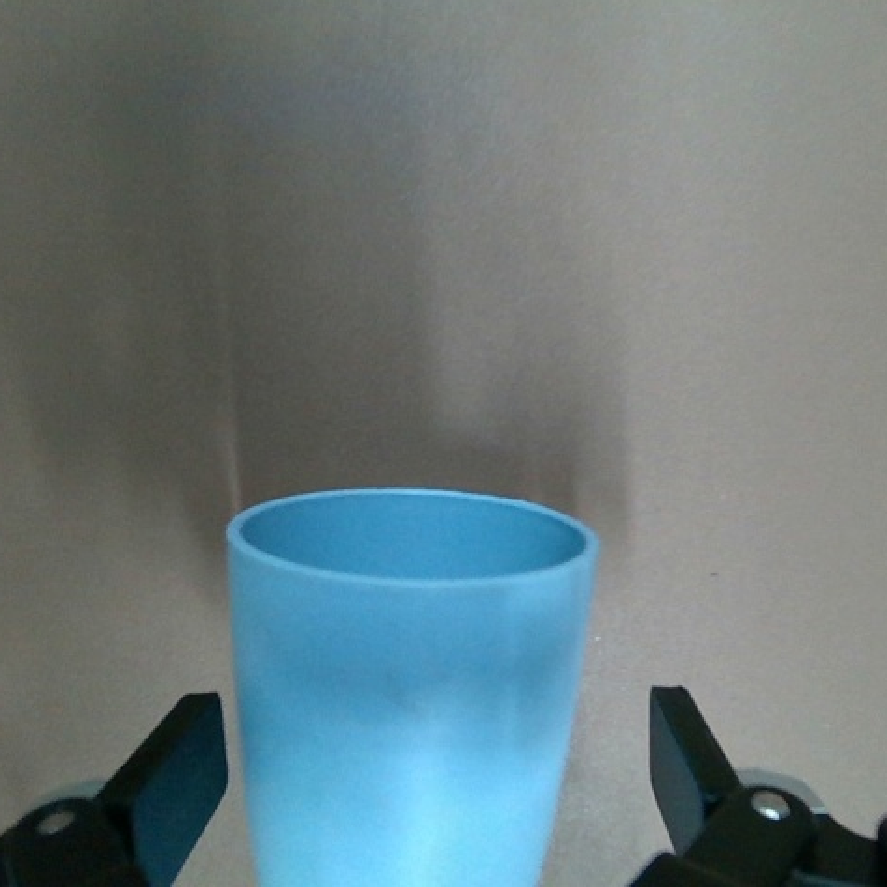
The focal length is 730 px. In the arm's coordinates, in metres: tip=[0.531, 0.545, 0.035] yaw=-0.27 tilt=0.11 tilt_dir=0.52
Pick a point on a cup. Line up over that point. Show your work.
Cup: at (409, 701)
Going straight down, the gripper lands at: (438, 704)
Offset right in the image ≈ -0.006 m
Offset up in the image ≈ 0.017 m
Image right, in the arm's axes = (cos(yaw), sin(yaw)) = (cos(-0.27), sin(-0.27)) = (0.964, -0.267)
Image up, in the arm's axes = (-sin(yaw), cos(yaw)) = (0.267, 0.964)
Move = offset right × image right + offset up × image up = -0.006 × (0.964, -0.267) + 0.017 × (0.267, 0.964) = (-0.001, 0.018) m
Target = tip + move = (0.531, 0.545) + (-0.001, 0.018) = (0.530, 0.563) m
Length of the move = √((-0.001)² + 0.018²) = 0.018 m
Already lined up (within 0.02 m)? 0.018 < 0.02, so yes
